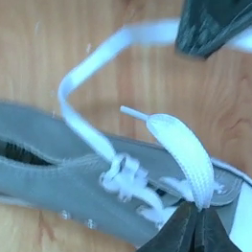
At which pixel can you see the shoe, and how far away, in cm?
(52, 172), 25.7 cm

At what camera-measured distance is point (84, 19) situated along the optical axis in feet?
1.154

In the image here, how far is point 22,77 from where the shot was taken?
33.1 cm

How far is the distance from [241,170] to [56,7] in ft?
0.636

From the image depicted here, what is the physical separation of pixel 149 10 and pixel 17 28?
0.107 meters

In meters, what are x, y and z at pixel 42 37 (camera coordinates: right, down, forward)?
(-0.060, -0.067, 0.342)

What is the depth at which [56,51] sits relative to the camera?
1.118 feet

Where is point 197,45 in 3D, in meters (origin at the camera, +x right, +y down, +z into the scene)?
(0.034, -0.037, 0.192)

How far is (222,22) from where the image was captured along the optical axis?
0.182 meters

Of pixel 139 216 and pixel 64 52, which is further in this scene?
pixel 64 52

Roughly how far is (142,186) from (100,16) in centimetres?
16.1

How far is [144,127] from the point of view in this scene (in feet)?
1.109

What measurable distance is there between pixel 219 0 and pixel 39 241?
0.694 feet

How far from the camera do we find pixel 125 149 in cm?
27.5

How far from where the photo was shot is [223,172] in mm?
309

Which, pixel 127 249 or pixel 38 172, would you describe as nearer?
pixel 38 172

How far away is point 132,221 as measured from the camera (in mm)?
265

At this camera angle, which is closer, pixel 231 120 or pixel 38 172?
pixel 38 172
